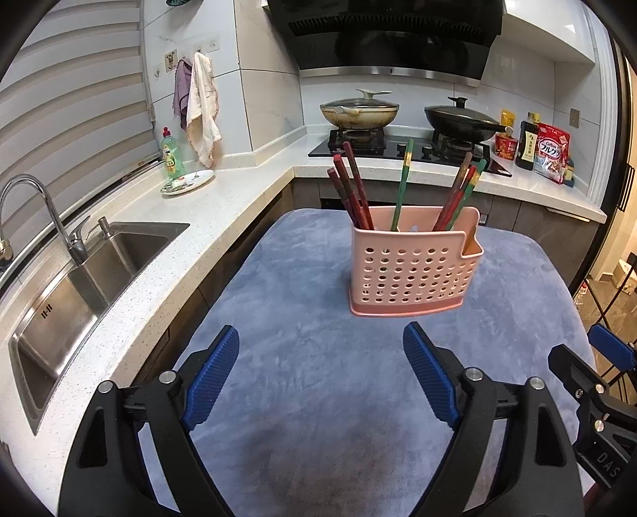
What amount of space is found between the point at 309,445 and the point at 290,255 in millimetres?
342

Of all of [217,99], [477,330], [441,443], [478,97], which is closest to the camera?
[441,443]

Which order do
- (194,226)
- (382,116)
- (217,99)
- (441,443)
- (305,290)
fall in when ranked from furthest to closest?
(382,116) > (217,99) > (194,226) > (305,290) > (441,443)

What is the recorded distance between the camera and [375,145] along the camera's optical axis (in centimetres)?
87.4

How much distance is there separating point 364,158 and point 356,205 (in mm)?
607

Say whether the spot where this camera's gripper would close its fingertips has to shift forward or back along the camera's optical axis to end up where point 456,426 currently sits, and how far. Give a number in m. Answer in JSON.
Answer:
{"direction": "back", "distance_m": 0.076}

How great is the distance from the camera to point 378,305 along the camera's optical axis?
337 mm

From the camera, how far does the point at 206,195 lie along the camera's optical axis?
2.094ft

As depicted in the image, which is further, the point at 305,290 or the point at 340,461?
the point at 305,290

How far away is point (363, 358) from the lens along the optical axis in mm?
295

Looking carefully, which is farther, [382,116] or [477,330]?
[382,116]

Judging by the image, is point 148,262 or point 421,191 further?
point 421,191

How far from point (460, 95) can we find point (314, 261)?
1168 mm

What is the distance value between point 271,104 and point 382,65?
558 millimetres

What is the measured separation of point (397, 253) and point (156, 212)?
0.660 meters

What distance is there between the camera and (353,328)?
1.098 feet

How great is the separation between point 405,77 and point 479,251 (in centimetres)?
109.1

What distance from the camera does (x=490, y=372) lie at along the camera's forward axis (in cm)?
24.8

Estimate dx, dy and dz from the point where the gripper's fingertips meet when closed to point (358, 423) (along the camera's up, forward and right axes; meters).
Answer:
(-0.152, 0.097, 0.044)

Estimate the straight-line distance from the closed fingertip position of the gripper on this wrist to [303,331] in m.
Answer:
0.217

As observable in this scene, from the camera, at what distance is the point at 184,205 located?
1.961 feet

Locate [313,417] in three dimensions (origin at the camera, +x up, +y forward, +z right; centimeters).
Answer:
(-18.3, 23.8, -0.7)

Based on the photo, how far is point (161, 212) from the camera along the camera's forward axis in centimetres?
58.5

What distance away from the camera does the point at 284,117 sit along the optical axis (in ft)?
3.160

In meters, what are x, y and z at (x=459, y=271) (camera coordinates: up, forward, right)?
(-0.019, 0.300, 0.194)

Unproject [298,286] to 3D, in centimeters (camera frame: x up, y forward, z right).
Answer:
(-4.7, 40.8, -3.5)

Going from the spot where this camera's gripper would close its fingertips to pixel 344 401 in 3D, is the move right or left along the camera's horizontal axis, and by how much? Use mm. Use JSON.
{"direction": "right", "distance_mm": 30}
